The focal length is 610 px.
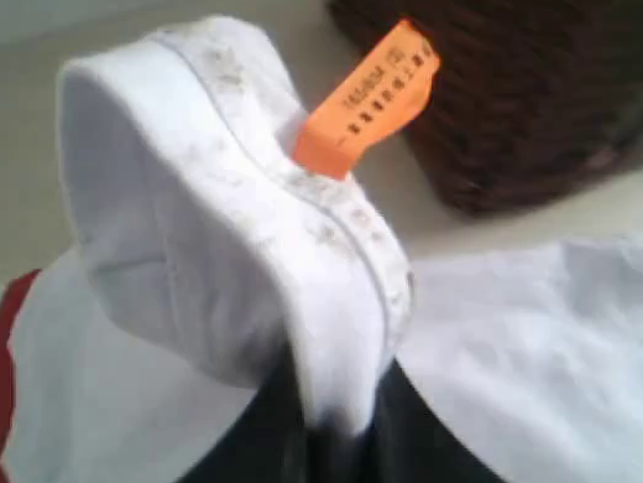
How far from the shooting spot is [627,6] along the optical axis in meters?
0.225

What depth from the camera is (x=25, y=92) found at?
1.355 ft

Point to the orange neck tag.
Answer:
(366, 93)

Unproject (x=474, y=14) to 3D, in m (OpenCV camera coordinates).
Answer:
(0.072, -0.108, 0.286)

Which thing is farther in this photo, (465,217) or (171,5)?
(171,5)

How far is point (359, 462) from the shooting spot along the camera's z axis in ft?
0.272

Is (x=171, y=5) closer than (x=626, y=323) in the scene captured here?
No

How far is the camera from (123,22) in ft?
1.456

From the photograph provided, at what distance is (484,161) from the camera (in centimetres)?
31.9

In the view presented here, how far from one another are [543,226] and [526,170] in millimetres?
62

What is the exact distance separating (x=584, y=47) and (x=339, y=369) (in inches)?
7.79

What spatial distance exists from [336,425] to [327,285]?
0.022 meters

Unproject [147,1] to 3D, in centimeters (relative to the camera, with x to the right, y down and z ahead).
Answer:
(-12.3, -17.0, 43.2)

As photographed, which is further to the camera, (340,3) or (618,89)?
(340,3)

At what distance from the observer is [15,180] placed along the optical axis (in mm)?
369

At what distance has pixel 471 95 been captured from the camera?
0.312 meters

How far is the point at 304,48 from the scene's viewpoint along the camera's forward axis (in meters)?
0.450

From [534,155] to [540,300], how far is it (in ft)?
0.259
